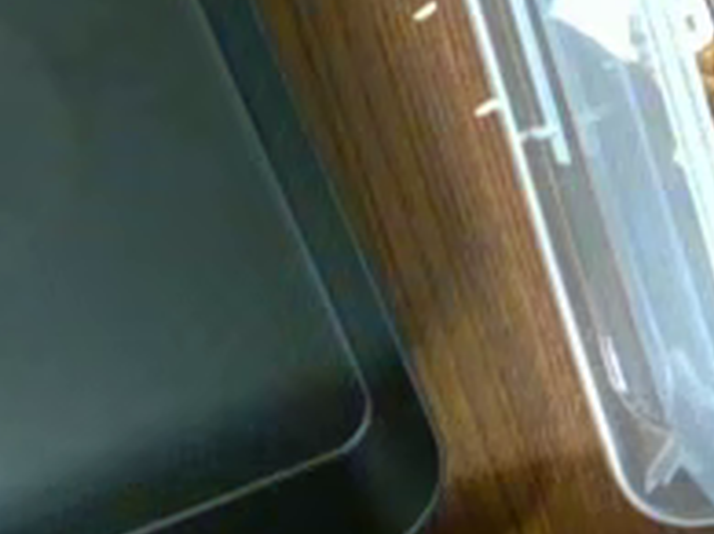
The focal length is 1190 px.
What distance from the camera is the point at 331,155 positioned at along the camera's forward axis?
0.328 metres

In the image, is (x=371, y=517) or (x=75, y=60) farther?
(x=371, y=517)

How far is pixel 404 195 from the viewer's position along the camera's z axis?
33.4 centimetres

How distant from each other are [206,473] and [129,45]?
0.123m

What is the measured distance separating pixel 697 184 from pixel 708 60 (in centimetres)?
6.9

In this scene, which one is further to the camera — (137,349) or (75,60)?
(137,349)

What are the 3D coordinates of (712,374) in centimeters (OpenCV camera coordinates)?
(7.4, 2.3, 28.9)

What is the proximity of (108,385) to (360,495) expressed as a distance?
75 mm

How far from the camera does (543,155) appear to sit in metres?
0.336

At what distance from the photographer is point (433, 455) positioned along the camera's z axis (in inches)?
12.72

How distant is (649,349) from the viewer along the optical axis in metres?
0.349

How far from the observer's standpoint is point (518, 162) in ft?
1.106

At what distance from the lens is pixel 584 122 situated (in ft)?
1.084

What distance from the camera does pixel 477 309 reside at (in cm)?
34.6

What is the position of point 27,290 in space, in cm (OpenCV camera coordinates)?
(-9.0, 0.7, 31.9)

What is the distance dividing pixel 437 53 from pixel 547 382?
3.83 inches

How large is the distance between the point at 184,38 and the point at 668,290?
0.134m

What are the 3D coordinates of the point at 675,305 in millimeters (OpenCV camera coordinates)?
(72, 9, 308)

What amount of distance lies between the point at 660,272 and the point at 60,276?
15.0cm

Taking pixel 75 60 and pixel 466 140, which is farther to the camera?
pixel 466 140

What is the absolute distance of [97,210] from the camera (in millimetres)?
317
